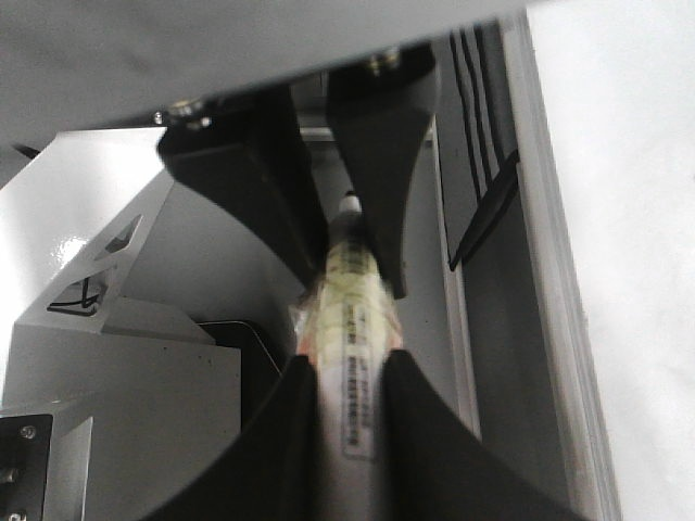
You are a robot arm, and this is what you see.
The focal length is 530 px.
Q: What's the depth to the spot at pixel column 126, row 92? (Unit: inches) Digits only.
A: 3.0
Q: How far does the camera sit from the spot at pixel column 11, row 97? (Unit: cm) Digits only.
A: 7.2
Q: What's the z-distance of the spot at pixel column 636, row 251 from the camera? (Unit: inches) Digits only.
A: 10.3
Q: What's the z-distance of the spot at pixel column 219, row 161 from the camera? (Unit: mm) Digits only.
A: 110
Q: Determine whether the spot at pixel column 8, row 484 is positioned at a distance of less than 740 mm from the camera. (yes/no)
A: yes
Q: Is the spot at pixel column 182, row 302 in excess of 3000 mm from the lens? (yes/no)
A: no
